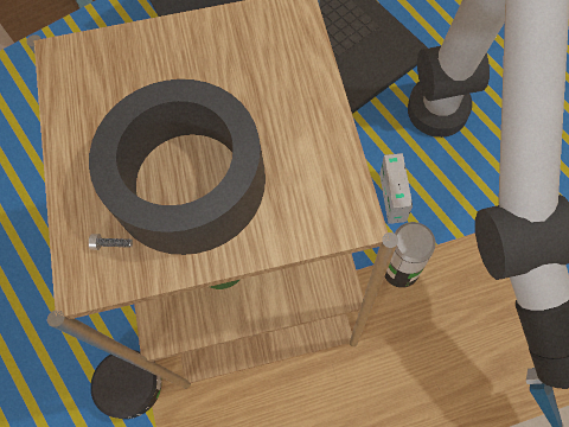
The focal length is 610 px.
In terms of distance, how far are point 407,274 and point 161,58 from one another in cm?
44.8

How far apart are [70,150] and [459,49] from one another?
1.650 feet

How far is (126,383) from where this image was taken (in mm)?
802

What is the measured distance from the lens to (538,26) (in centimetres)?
53.5

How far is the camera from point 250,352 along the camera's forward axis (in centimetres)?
83.2

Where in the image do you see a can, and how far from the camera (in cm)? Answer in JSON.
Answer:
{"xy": [123, 388], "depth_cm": 80.0}

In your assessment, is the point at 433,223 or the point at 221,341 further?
the point at 433,223

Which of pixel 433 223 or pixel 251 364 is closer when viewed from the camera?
pixel 251 364

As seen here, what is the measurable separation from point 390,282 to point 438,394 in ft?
0.524

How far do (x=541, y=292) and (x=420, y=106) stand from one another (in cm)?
41.1

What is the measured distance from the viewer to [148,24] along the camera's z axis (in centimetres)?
49.9

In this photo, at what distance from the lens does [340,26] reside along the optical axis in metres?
1.014

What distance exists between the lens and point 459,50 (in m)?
0.754

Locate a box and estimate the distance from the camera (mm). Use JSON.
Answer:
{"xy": [395, 189], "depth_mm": 847}

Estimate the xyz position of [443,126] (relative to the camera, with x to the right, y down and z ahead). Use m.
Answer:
(0.243, -0.133, 0.915)

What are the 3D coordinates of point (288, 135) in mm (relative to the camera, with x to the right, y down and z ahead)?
(3, -58, 457)

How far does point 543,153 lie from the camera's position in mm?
564

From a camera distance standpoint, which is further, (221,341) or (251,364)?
(251,364)

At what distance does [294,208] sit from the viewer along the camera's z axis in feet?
1.431
